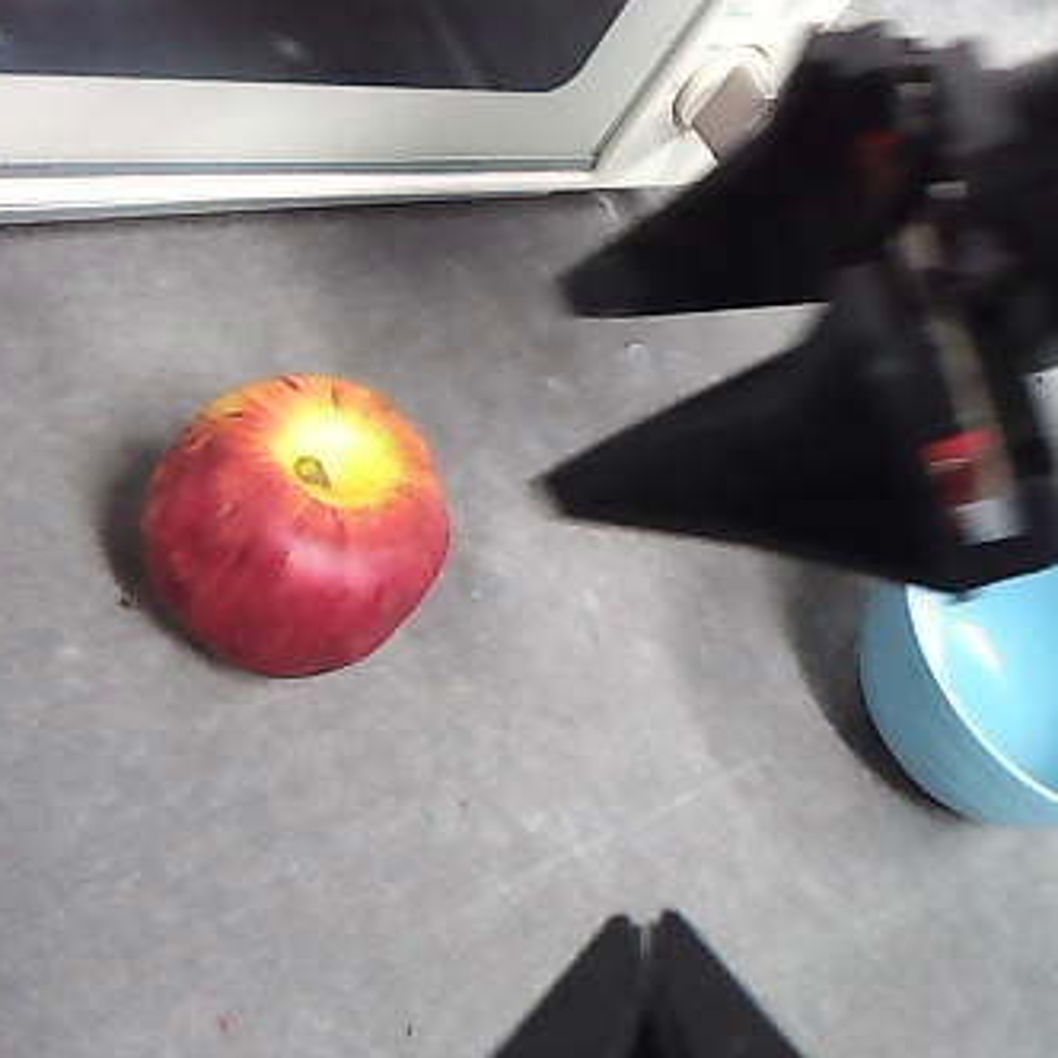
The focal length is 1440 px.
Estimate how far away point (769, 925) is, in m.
0.440
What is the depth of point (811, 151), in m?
0.318
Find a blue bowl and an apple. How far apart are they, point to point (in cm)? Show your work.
Blue bowl: pixel (1018, 696), depth ~ 54.0 cm
Apple: pixel (294, 514), depth ~ 34.0 cm
Gap across the image ~ 22.8 cm
Depth gap = 54.0 - 34.0 = 20.0 cm
Total distance = sqrt(gap across the image**2 + depth gap**2) = sqrt(22.8**2 + 20.0**2) = 30.3 cm
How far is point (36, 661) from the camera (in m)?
0.354
